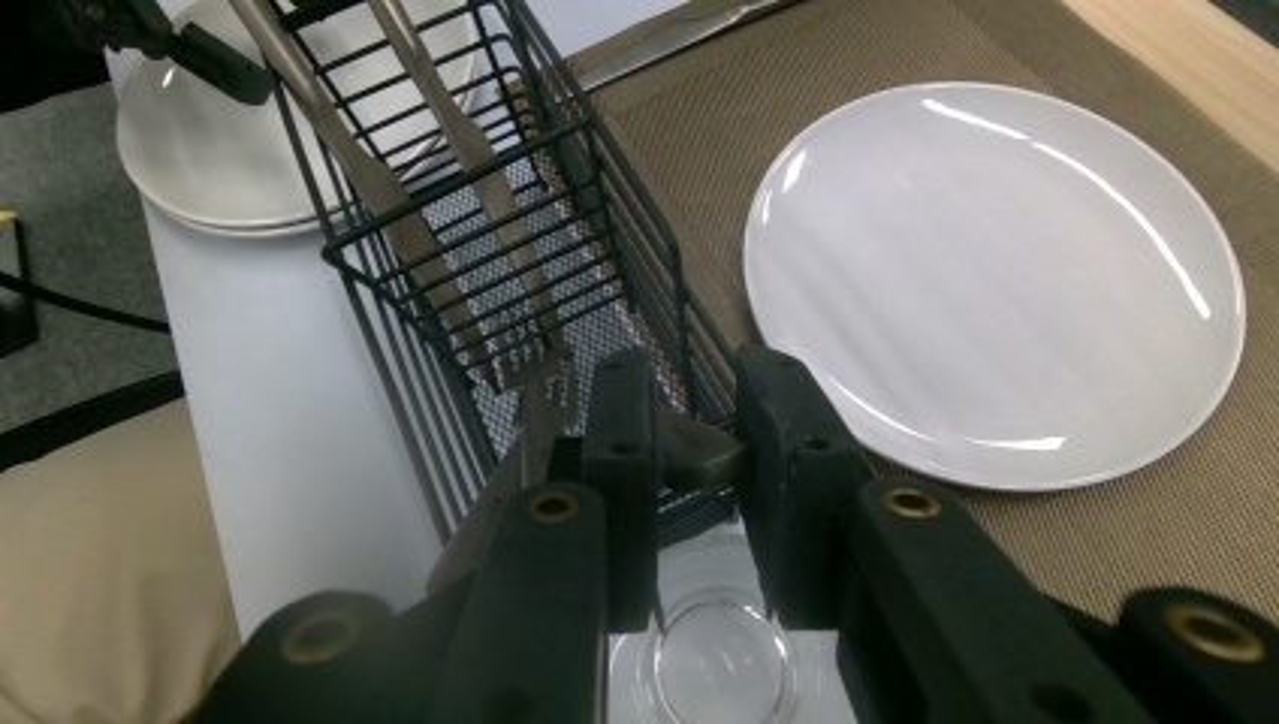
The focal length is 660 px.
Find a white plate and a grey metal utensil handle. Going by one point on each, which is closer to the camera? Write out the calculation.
White plate: at (996, 288), depth ≈ 28.9 cm
Grey metal utensil handle: at (269, 31), depth ≈ 20.8 cm
Comparison: 20.8 < 28.9
Closer to the camera: grey metal utensil handle
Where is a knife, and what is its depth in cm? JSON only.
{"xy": [689, 31], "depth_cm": 37.6}
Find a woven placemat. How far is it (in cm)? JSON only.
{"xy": [1174, 526], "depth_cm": 24.8}
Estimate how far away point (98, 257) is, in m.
1.216
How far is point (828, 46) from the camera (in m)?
0.362
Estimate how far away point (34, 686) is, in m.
0.340
